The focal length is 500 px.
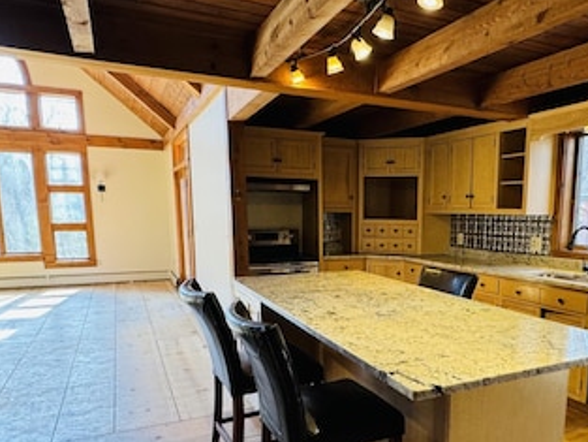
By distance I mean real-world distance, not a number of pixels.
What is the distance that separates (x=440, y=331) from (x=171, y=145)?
7825mm

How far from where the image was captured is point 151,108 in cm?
826

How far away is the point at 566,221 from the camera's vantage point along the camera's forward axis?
387cm

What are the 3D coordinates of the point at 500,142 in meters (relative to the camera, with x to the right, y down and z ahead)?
(1.84, -0.68, 4.32)

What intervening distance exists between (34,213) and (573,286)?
8.66 m

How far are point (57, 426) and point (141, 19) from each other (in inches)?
96.8

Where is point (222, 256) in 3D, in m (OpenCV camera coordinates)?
(-0.66, 0.40, 5.19)

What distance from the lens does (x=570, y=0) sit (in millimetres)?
2038

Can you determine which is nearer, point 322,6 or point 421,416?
point 421,416

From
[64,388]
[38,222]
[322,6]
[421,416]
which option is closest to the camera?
[421,416]

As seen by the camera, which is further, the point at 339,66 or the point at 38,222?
the point at 38,222

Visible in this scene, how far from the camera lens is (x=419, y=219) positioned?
5.29m

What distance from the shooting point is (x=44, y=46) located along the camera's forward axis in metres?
2.97

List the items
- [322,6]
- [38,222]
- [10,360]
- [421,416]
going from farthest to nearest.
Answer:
[38,222] → [10,360] → [322,6] → [421,416]

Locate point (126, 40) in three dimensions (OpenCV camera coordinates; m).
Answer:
(-0.85, -0.93, 3.08)

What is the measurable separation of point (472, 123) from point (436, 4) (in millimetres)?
3244

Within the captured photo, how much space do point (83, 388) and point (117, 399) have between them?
0.41 meters

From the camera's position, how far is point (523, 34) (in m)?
2.37

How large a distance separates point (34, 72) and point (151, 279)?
3.71m

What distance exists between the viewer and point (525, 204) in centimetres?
396

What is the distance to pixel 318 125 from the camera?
556cm

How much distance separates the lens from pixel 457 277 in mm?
3018

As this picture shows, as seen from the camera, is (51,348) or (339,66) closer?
(339,66)
